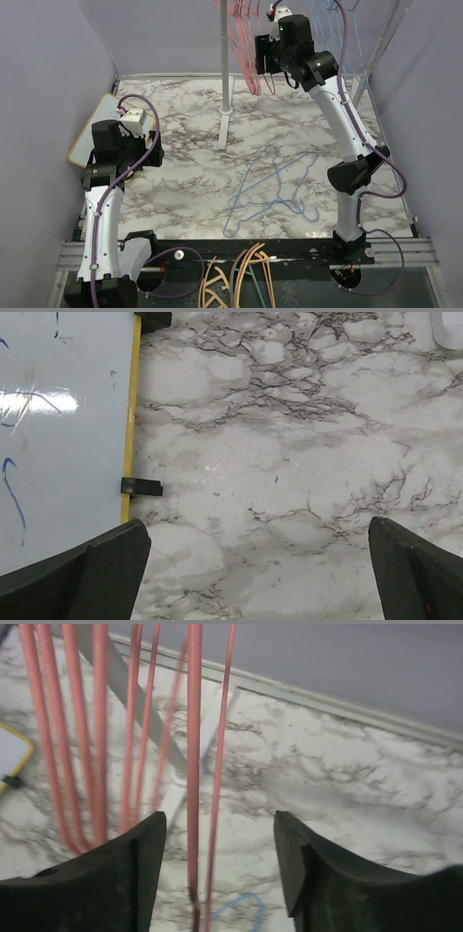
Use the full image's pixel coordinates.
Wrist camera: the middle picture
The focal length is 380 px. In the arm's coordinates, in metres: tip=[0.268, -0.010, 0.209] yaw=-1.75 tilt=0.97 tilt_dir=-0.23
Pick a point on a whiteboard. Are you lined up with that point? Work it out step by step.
Whiteboard: at (39, 405)
Where the gripper would land, going straight down: (252, 518)
Error right in the image ≈ -0.154 m
Error up in the image ≈ 0.084 m
Image right, in the arm's axes = (cos(yaw), sin(yaw)) = (cos(-1.75), sin(-1.75)) = (-0.178, -0.984)
Image up, in the arm's axes = (-sin(yaw), cos(yaw)) = (0.984, -0.178)
Move = error right * image right + error up * image up = -0.154 * (-0.178, -0.984) + 0.084 * (0.984, -0.178) = (0.110, 0.137) m
Target = tip + move = (0.268, -0.010) + (0.110, 0.137) = (0.378, 0.127) m
Length of the move = sqrt(0.110^2 + 0.137^2) = 0.176 m
Lined up (within 0.02 m)? 0.176 >= 0.02, so no
